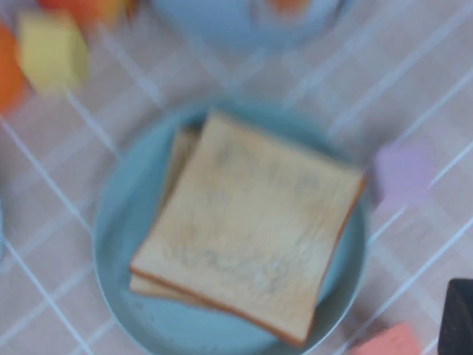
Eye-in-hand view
What depth does the camera see the plate at?
1: 0.333 meters
2: 0.106 meters
3: 0.060 meters
4: 0.188 meters
1
Measure the width of the yellow cube from the image.
1: 0.095 meters
2: 0.047 meters
3: 0.192 meters
2
